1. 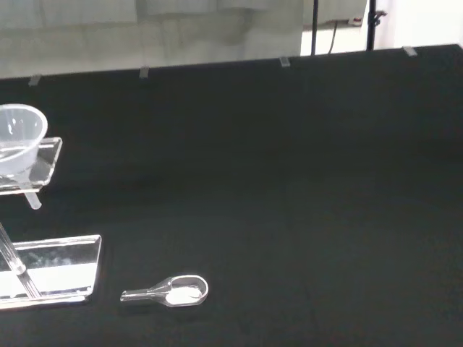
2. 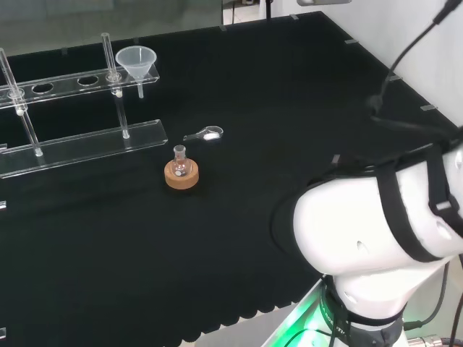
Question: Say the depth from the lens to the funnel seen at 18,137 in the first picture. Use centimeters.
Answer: About 46.3 cm from the camera.

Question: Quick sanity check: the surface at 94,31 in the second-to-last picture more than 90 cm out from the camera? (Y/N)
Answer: Y.

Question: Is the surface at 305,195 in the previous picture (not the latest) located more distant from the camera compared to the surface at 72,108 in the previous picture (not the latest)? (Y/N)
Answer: N.

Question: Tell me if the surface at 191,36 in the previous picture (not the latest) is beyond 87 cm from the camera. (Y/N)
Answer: Y.

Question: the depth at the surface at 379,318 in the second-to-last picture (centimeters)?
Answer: Roughly 52.0 cm from the viewpoint.

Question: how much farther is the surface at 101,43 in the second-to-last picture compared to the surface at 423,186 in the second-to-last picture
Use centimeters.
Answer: The surface at 101,43 in the second-to-last picture is 62.3 cm farther back.

